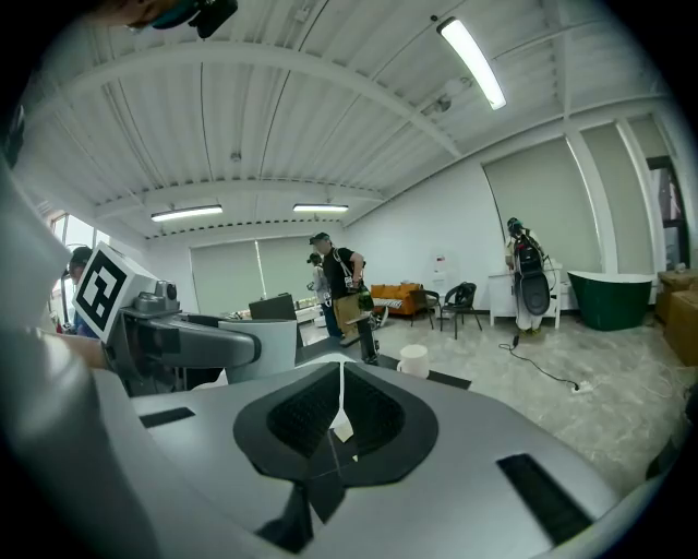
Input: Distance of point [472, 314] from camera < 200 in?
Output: Yes.
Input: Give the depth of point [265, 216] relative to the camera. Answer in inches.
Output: 143.6 in.
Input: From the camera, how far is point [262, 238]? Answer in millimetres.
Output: 3946 mm.
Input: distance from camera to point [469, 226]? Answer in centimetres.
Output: 239.5 cm.
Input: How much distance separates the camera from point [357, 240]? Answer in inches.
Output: 191.6 in.
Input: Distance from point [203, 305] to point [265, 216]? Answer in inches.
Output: 105.3 in.
